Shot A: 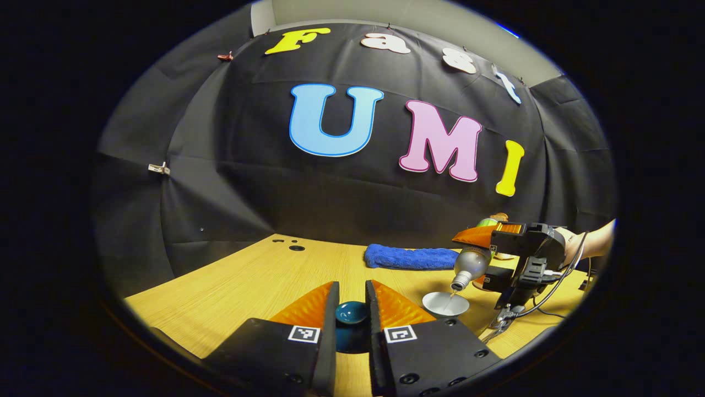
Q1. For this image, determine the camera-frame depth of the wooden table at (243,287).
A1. 24 cm.

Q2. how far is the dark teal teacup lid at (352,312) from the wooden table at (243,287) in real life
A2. 27 cm.

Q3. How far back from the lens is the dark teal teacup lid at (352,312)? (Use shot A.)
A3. 10 cm.

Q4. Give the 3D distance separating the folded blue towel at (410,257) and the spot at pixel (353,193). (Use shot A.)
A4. 33 cm.

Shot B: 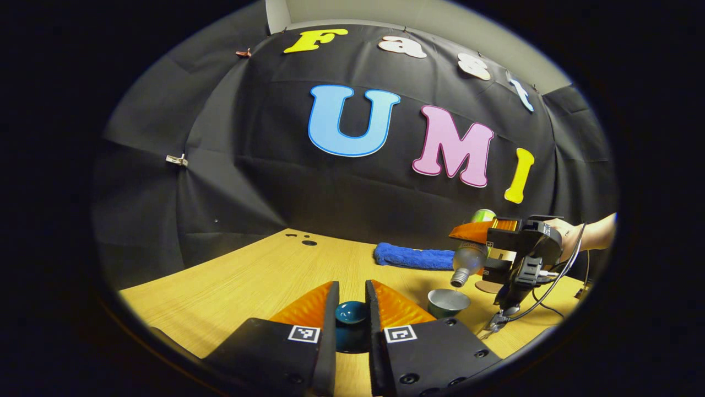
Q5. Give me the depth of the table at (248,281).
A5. 25 cm.

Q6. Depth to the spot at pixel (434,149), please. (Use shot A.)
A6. 64 cm.

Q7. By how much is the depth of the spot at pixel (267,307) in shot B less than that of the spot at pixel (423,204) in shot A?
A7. 49 cm.

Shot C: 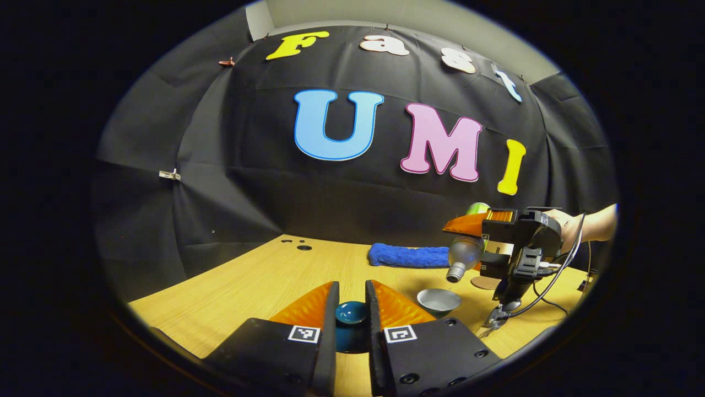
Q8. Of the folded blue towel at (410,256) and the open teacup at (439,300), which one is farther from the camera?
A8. The folded blue towel.

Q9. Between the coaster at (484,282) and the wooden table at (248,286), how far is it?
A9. 59 cm.

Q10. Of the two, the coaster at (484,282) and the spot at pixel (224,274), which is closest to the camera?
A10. The spot at pixel (224,274).

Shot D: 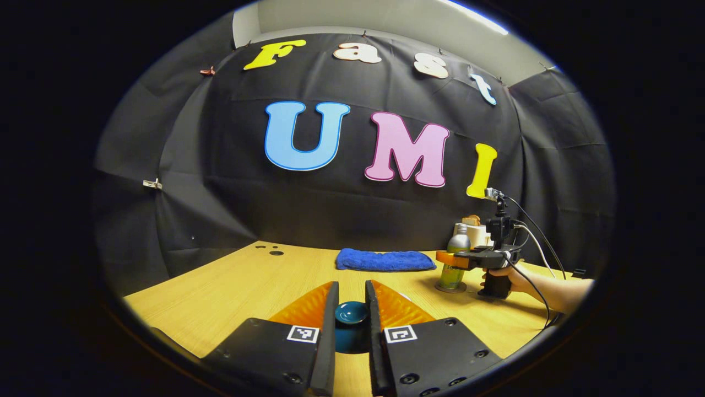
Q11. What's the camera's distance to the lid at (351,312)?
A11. 10 cm.

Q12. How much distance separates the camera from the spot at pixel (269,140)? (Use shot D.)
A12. 61 cm.

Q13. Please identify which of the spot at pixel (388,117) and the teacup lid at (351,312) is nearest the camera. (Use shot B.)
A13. The teacup lid at (351,312).

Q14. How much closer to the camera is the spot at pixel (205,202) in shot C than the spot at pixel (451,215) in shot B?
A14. 17 cm.

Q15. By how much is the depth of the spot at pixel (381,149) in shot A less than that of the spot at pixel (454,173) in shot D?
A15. 14 cm.

